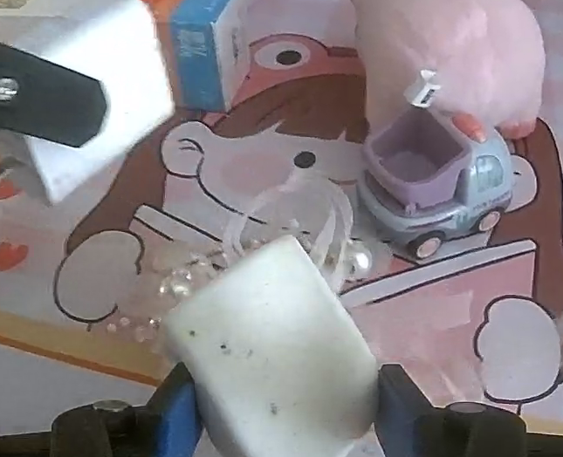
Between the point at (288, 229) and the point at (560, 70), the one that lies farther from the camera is the point at (560, 70).
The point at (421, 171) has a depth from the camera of 233 mm.
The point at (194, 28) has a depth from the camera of 284 mm.
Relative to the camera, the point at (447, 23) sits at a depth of 240 mm.
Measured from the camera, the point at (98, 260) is 259 mm away.
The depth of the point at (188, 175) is 290 mm.
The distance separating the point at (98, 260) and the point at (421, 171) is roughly 132 mm.
